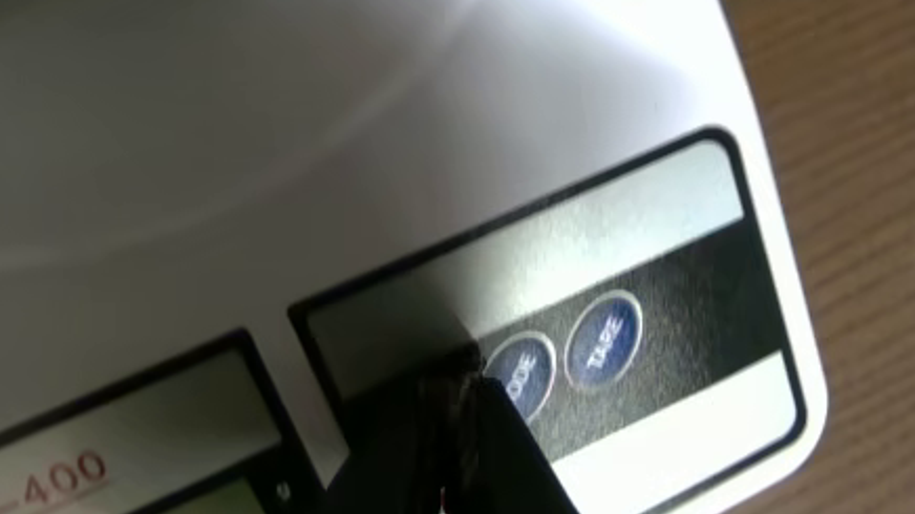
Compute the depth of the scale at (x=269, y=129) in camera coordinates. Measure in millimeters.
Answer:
~88 mm.
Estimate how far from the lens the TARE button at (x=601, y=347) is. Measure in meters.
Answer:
~0.101 m.
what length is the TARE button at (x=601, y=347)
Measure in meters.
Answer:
~0.016 m.
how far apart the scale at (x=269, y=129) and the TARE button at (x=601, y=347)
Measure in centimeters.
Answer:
~5.7 cm.
